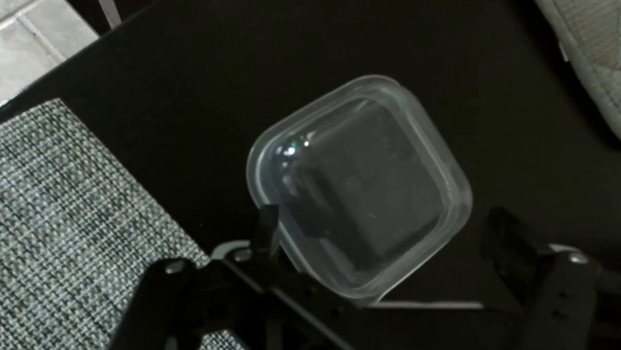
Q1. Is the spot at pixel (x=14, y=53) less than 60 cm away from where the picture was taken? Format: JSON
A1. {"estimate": false}

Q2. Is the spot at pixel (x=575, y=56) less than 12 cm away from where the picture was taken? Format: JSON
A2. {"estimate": false}

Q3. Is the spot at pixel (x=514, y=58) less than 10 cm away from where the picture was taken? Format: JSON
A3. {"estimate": false}

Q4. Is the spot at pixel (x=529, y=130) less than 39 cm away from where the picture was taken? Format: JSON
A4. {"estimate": true}

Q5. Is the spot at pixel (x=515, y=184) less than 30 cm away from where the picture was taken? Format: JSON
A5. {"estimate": true}

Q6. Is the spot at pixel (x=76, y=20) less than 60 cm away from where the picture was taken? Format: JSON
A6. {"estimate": false}

